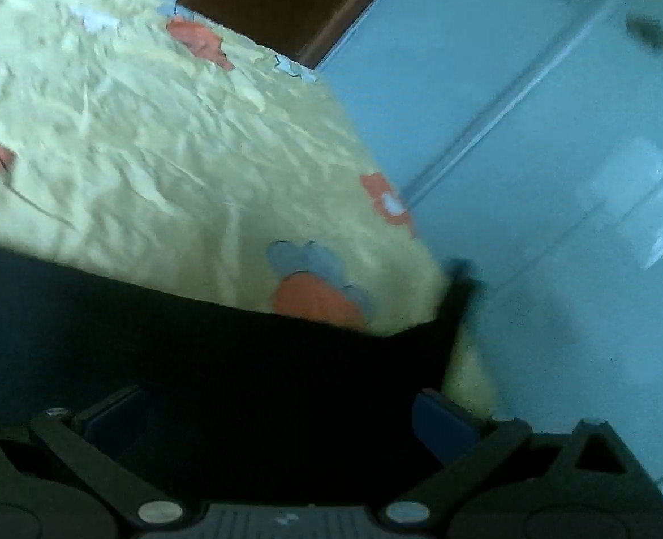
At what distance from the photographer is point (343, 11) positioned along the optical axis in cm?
127.0

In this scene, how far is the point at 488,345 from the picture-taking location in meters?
0.72

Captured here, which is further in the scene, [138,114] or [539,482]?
[138,114]

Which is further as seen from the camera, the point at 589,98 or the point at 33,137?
the point at 589,98

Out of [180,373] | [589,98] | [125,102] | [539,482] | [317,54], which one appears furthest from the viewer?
[317,54]

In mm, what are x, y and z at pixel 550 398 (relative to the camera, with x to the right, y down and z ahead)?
(372, 208, 613)

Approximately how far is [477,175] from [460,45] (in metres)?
0.40

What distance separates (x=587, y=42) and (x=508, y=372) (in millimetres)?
705

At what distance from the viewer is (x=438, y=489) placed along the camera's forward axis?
0.07 meters

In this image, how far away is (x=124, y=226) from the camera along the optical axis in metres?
0.21

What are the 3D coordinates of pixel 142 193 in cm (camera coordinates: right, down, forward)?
(-11.7, -4.8, 24.0)

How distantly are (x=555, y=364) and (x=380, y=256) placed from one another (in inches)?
17.36

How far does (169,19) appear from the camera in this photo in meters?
0.46

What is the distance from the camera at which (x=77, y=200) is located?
203 millimetres

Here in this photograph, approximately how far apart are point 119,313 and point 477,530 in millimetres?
166

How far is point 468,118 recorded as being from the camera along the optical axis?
0.88 metres

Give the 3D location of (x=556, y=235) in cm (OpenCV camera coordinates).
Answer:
(40.6, -6.5, 67.6)

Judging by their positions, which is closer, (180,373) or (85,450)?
(85,450)

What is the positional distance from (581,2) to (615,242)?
0.58m

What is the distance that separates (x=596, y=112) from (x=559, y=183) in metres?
0.17

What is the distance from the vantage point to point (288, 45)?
7.498 ft

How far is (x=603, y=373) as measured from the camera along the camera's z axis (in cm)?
56.2

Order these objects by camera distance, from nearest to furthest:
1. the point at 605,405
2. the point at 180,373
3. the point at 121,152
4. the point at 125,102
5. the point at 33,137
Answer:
1. the point at 180,373
2. the point at 33,137
3. the point at 121,152
4. the point at 125,102
5. the point at 605,405
